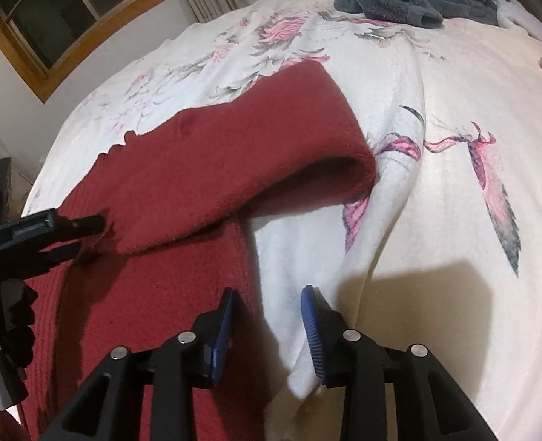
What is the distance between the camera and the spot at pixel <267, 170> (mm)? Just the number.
119
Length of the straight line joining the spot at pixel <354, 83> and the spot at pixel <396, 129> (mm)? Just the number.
83
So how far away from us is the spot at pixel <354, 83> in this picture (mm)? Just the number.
179
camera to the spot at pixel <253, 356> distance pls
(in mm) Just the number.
98
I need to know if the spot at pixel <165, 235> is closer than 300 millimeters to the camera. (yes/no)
Yes.
